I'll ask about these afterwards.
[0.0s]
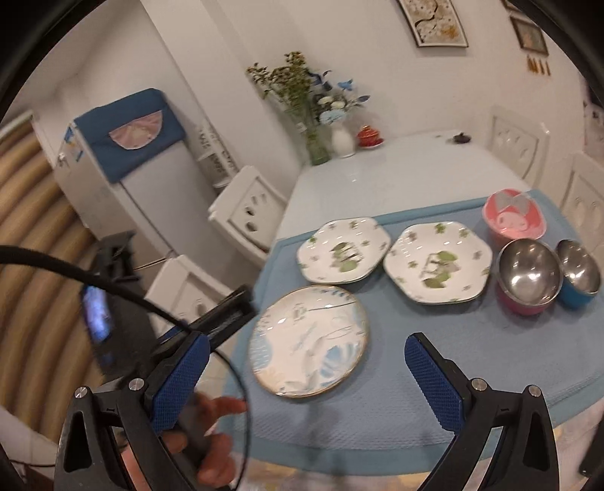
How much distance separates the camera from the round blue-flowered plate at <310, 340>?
around 15.1 inches
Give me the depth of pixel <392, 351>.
around 12.8 inches
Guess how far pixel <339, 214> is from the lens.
around 25.1 inches
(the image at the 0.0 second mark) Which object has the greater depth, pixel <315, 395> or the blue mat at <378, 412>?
pixel <315, 395>
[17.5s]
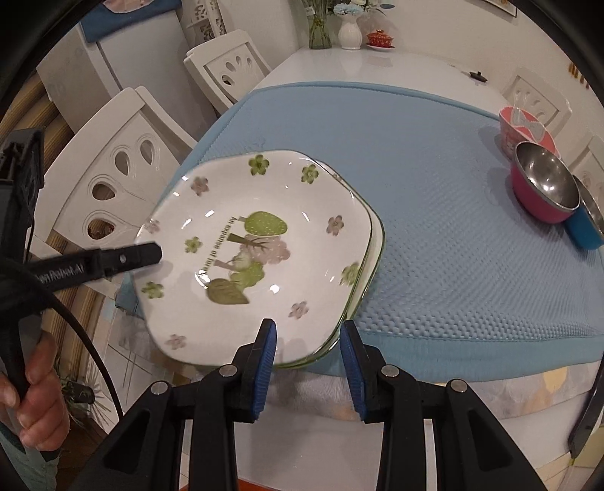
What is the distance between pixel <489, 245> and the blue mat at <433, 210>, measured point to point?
around 2.9 inches
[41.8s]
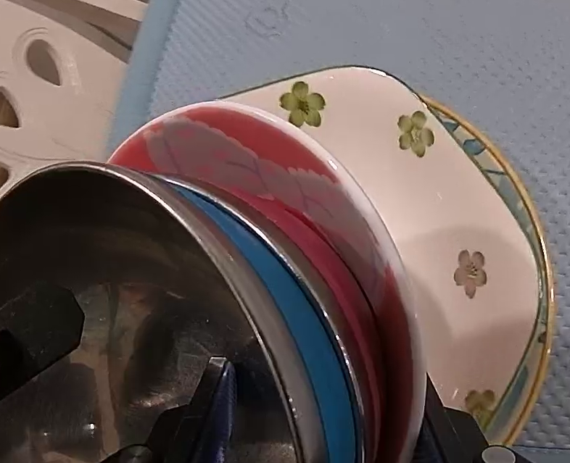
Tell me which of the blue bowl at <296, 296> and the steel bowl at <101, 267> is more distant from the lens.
the steel bowl
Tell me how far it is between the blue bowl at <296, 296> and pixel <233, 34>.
around 8.8 inches
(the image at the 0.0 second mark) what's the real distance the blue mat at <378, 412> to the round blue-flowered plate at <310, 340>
around 6.6 inches
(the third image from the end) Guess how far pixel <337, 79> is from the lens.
around 27.0 inches
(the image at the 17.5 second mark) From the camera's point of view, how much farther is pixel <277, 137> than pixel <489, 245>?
around 4.1 inches
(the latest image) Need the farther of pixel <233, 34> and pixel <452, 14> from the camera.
pixel <233, 34>
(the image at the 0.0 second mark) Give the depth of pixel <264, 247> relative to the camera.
around 28.3 inches
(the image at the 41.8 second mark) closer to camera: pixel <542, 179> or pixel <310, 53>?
pixel <542, 179>
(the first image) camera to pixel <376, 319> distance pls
around 14.7 inches
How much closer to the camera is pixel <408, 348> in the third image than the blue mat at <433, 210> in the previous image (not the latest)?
5.2 inches
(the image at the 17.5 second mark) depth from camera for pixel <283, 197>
around 7.2 inches
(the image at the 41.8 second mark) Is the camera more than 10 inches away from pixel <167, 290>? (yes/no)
no
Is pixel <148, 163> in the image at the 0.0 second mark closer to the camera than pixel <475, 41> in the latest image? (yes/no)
no
